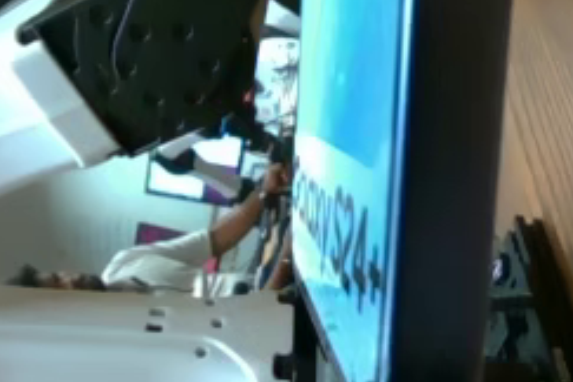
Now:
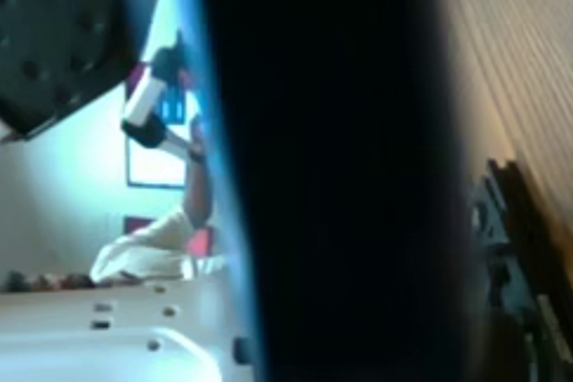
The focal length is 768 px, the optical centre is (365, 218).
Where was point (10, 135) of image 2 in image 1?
[118, 150]
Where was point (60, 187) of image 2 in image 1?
[77, 186]
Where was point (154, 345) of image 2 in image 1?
[201, 352]
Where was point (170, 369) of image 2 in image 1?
[213, 376]
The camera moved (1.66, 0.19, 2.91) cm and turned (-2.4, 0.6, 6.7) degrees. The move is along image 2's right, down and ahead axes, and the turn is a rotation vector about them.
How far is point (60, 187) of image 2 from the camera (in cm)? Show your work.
In image 1: (77, 186)
Lens distortion: small
With the camera's turn undone = (77, 186) rotated by (2.4, -0.6, -6.7) degrees = (64, 188)
Parallax in x = 64 - 60 = 4 px, too small to triangulate
Depth by eye ≈ 377.9 cm
